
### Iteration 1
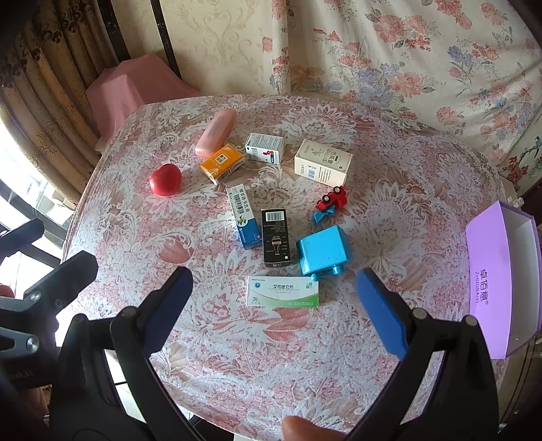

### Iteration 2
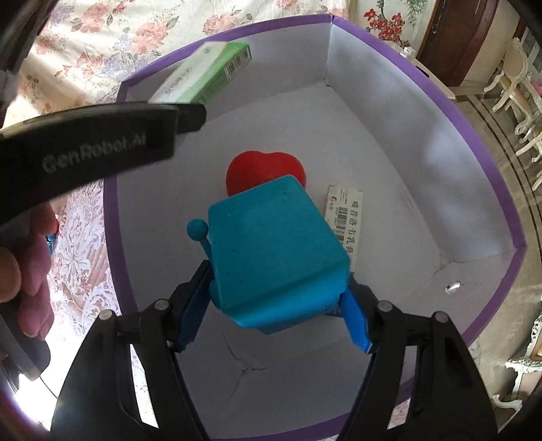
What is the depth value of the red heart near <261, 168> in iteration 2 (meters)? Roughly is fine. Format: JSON {"answer_m": 0.17}
